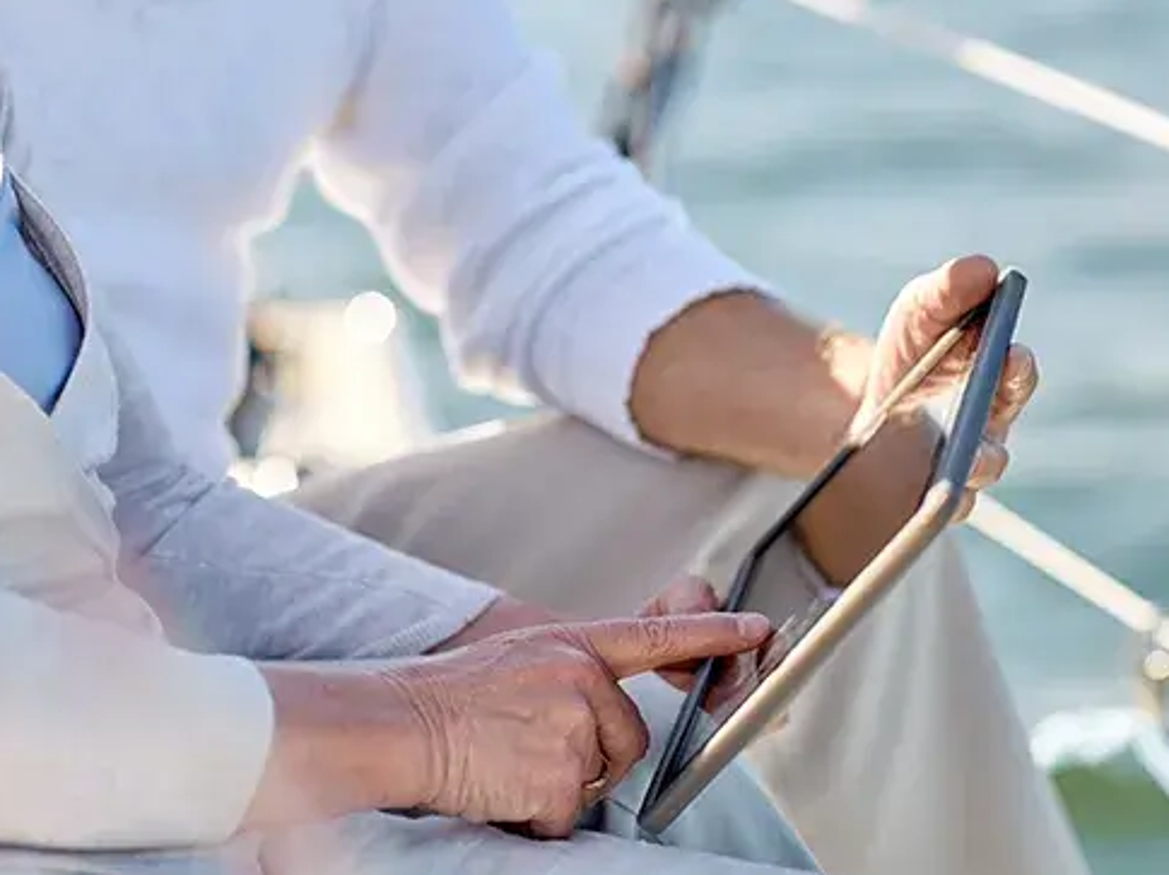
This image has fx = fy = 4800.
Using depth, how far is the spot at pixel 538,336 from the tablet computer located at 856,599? 0.6 m
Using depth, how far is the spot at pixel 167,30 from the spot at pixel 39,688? 0.5 m
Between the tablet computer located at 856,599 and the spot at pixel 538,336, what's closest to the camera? the tablet computer located at 856,599
